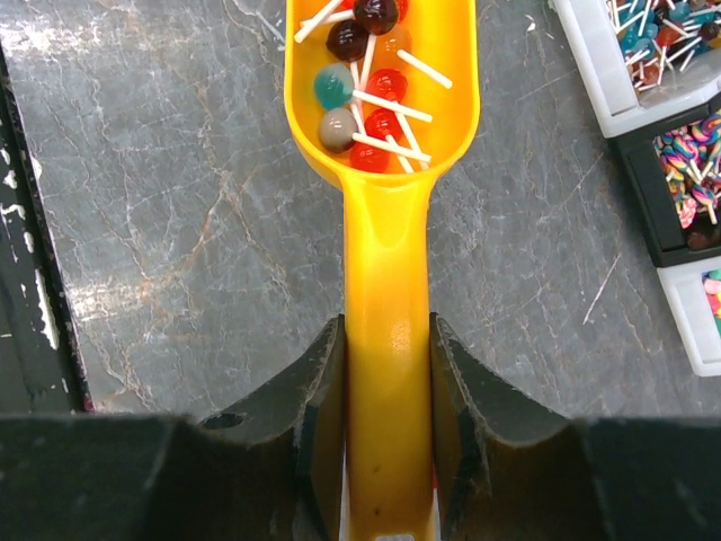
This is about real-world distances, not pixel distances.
Pixel (232, 299) and pixel (454, 312) sit about 0.16 m from each other.
Of pixel (543, 62) and pixel (446, 346), the more remote from the camera is pixel (543, 62).
As for pixel (454, 312) and pixel (414, 131), the farther away is pixel (454, 312).
The depth at pixel (500, 143) is 0.36 m.
